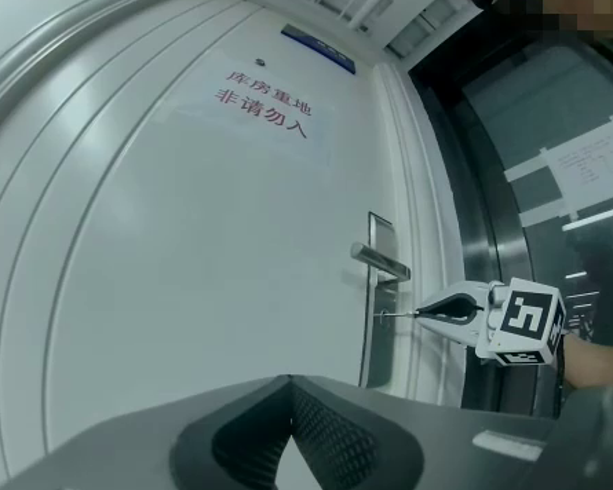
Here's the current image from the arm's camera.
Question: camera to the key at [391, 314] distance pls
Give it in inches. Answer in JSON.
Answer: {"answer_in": 14}

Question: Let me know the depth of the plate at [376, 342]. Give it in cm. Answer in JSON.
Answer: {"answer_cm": 32}

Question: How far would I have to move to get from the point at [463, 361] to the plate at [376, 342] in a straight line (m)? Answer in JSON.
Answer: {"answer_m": 0.32}

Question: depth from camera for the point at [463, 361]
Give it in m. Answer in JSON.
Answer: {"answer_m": 0.41}

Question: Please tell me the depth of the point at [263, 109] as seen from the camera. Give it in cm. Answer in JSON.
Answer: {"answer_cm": 36}

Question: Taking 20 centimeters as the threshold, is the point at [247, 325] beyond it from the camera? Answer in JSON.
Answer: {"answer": true}

